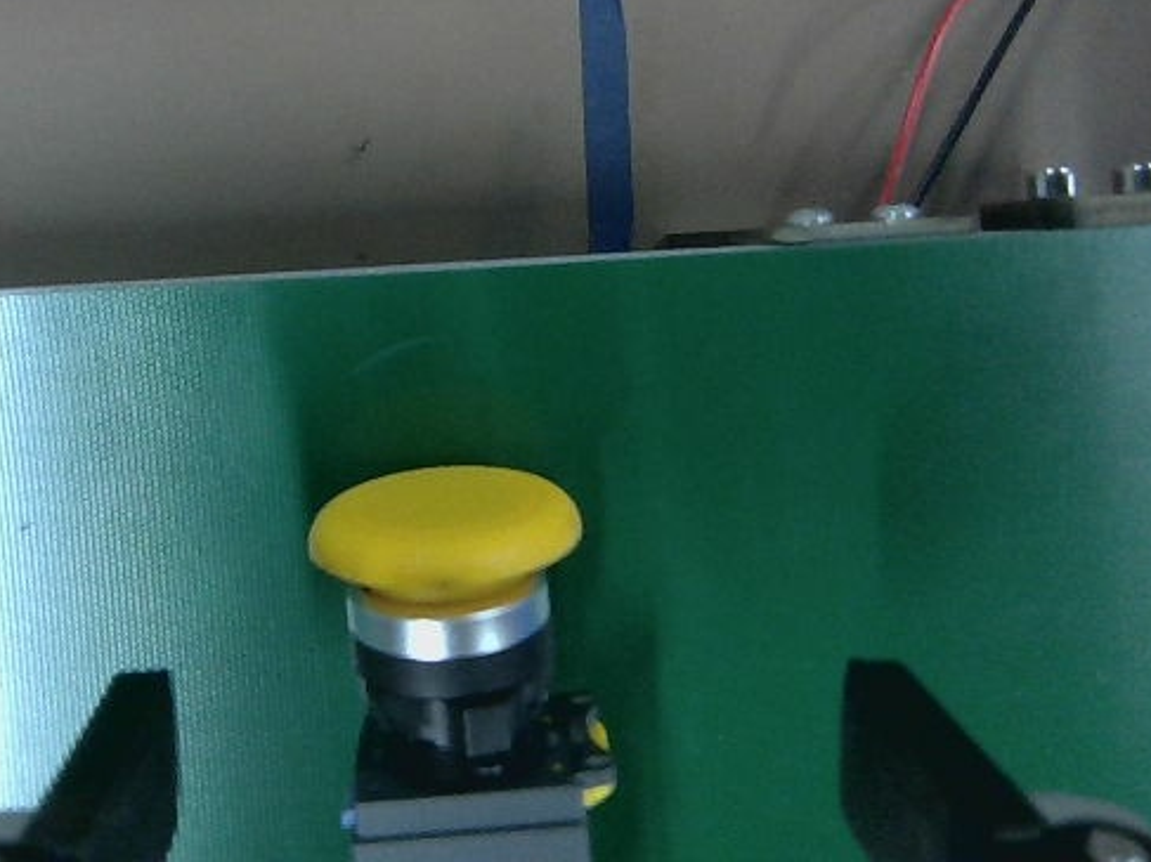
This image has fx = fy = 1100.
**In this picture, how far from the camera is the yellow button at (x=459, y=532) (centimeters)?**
16.0 cm

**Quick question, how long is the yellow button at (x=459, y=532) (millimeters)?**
41 mm

